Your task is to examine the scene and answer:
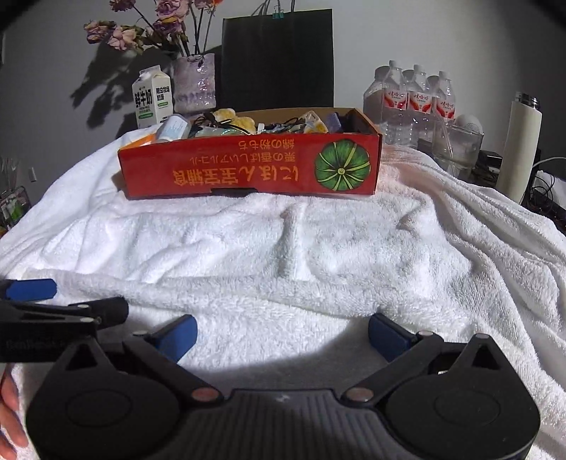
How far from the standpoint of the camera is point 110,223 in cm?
22.8

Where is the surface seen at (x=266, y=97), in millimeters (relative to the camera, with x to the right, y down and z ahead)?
(-38, -338, 491)

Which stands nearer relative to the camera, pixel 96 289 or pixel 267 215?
pixel 96 289

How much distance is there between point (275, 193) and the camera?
288 mm

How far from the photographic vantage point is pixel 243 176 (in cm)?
27.5

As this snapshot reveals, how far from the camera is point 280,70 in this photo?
45.1 cm

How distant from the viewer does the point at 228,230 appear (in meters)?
0.216

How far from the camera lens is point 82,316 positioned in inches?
4.34

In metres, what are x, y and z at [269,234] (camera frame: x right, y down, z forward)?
(-0.012, -0.017, 0.216)

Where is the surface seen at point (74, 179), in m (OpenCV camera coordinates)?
(-0.354, -0.128, 0.328)

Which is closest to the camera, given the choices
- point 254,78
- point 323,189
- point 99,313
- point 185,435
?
point 185,435

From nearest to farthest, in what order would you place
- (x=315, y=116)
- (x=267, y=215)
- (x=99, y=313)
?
1. (x=99, y=313)
2. (x=267, y=215)
3. (x=315, y=116)

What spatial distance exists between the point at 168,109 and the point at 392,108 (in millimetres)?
526

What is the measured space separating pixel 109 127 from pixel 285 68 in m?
0.679

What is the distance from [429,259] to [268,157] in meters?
0.180

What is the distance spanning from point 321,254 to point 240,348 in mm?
93

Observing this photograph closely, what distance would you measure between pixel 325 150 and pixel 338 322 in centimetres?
17.2

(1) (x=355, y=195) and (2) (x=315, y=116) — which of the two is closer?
(1) (x=355, y=195)

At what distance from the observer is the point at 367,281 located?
0.167 meters

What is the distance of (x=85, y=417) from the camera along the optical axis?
37 millimetres

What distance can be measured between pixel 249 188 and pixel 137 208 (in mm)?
145

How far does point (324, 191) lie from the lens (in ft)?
0.899

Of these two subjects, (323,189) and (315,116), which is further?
(315,116)
